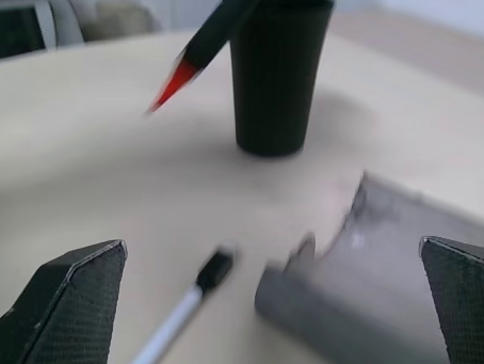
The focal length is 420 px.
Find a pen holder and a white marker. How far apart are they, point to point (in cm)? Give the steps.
Pen holder: at (262, 103), depth ≈ 30.7 cm
White marker: at (220, 264), depth ≈ 23.5 cm
Offset across the image ≈ 11.6 cm
Depth offset = 30.7 − 23.5 = 7.2 cm
Total distance = √(offset across the image² + depth offset²) = √(11.6² + 7.2²) = 13.7 cm
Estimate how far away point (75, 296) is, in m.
0.07
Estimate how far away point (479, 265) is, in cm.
7.8
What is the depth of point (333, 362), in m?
0.20
